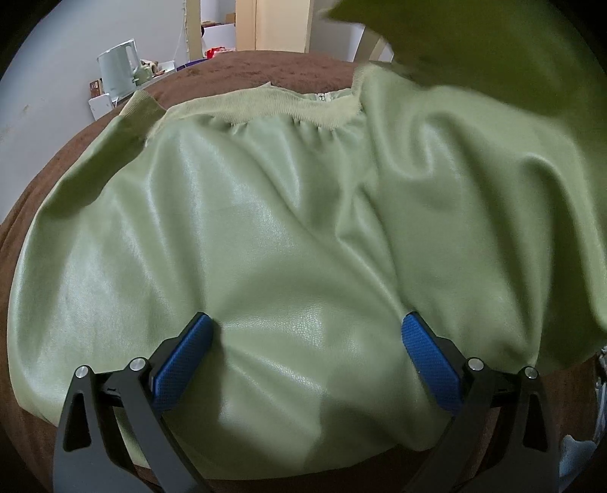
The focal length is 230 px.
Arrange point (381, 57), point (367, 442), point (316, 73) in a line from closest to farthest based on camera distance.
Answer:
point (367, 442)
point (316, 73)
point (381, 57)

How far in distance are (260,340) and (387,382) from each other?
0.062m

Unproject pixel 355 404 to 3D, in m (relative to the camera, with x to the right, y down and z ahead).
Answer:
(0.022, 0.067, 0.087)

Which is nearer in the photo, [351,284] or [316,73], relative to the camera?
[351,284]

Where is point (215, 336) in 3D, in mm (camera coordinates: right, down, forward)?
(-43, 40, 103)

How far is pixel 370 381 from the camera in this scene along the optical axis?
0.092 meters

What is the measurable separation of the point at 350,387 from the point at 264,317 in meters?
0.051

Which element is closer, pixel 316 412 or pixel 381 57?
pixel 316 412

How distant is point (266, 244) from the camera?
0.116m

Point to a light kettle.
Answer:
(117, 72)

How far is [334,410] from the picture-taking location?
0.281 ft

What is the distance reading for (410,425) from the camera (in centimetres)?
8.4

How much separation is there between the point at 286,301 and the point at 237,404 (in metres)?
0.054

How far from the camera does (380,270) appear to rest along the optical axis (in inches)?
4.70

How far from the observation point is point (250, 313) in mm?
108

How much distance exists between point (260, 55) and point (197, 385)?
23.76 inches

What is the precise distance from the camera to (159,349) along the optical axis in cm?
7.4

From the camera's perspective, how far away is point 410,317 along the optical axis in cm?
10.1
